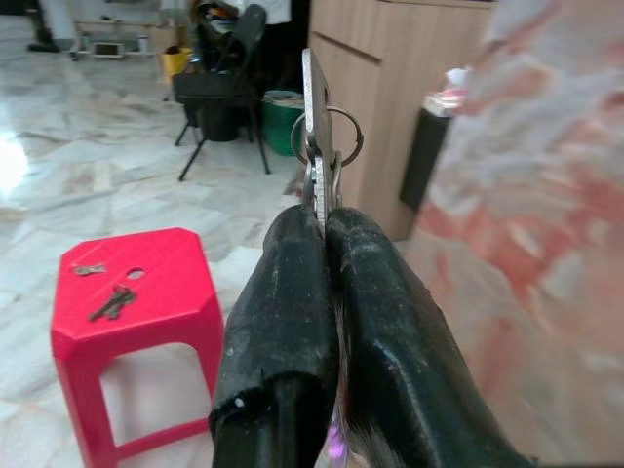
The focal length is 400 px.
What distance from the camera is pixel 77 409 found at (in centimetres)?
64.2

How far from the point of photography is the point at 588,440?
0.242 meters

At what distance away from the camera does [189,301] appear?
0.655 metres

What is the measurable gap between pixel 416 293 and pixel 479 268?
279 mm

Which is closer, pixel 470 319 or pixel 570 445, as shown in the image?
pixel 570 445

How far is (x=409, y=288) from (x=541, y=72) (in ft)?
0.848

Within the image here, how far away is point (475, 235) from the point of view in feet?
1.034

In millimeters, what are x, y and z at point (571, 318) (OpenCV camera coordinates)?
(167, 55, 245)

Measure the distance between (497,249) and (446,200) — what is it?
68 millimetres

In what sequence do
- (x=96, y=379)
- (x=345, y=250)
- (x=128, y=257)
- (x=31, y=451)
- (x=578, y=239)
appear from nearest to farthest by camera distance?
(x=345, y=250) → (x=578, y=239) → (x=96, y=379) → (x=128, y=257) → (x=31, y=451)

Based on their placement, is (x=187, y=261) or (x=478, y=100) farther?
(x=187, y=261)

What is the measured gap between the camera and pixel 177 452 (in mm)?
827

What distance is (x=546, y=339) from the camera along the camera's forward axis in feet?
0.860

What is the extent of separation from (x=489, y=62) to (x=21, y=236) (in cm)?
140.1

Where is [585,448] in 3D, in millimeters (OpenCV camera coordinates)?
(175, 137, 244)

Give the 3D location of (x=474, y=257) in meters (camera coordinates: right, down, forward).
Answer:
(0.136, 0.022, 0.318)

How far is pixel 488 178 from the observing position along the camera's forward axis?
0.976 ft

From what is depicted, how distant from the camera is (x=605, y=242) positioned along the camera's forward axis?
0.223 meters

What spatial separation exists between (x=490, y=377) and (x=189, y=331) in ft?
1.601

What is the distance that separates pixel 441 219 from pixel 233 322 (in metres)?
0.319

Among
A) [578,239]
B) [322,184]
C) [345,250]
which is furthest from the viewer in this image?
[578,239]

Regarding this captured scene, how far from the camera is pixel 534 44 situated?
0.254 metres

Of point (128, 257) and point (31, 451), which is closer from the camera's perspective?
point (128, 257)
